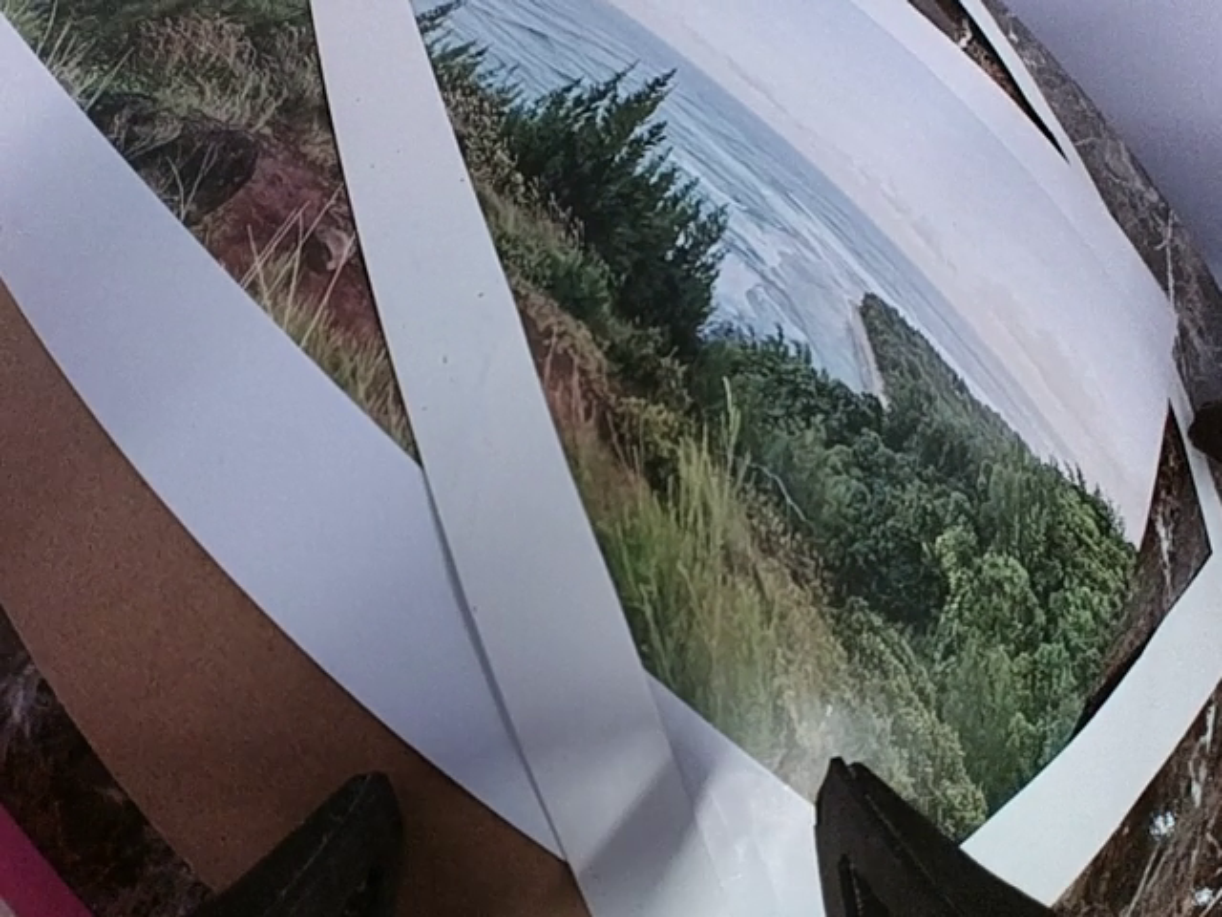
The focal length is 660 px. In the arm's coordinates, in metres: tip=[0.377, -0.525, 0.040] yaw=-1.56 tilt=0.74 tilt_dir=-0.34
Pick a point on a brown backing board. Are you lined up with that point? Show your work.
Brown backing board: pixel (214, 721)
Where the gripper would land, going straight down: (587, 790)
Error right in the image ≈ -0.064 m
Error up in the image ≈ 0.012 m
Image right, in the arm's axes = (cos(yaw), sin(yaw)) = (cos(-1.56), sin(-1.56)) = (0.011, -1.000)
Image up, in the arm's axes = (-sin(yaw), cos(yaw)) = (1.000, 0.011)
Move = error right × image right + error up × image up = -0.064 × (0.011, -1.000) + 0.012 × (1.000, 0.011) = (0.011, 0.064) m
Target = tip + move = (0.377, -0.525) + (0.011, 0.064) = (0.388, -0.461) m
Length of the move = √(0.011² + 0.064²) = 0.065 m
Lined up (within 0.02 m)? 0.065 ≥ 0.02, so no
